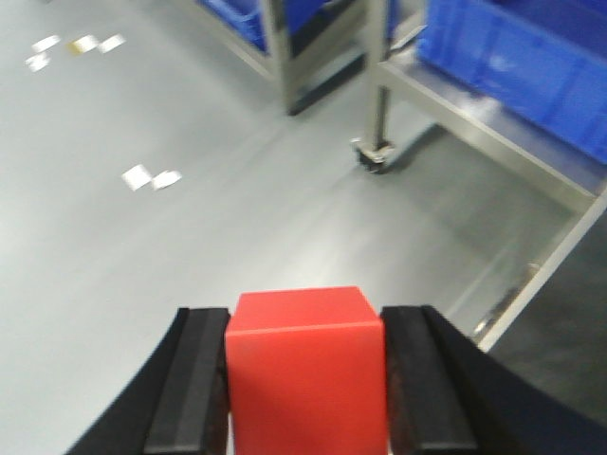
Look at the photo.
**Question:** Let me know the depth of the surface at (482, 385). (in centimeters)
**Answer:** Roughly 8.2 cm from the viewpoint.

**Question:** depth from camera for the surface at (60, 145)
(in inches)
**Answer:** About 56.5 in.

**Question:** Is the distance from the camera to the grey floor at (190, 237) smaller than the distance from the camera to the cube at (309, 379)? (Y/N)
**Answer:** N.

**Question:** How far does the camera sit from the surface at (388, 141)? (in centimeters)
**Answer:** 123.0 cm from the camera.

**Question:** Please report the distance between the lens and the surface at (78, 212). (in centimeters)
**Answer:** Close to 130.6 cm.

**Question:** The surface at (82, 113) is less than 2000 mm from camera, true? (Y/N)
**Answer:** Y.

